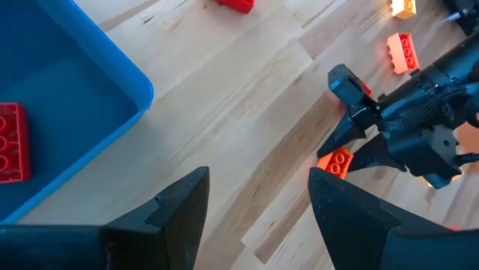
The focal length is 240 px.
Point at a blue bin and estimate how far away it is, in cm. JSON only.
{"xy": [68, 98], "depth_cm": 23.5}
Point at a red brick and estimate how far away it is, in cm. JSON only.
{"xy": [13, 142], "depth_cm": 19.9}
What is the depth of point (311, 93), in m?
0.348
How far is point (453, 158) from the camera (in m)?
0.246
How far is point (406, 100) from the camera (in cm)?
25.7
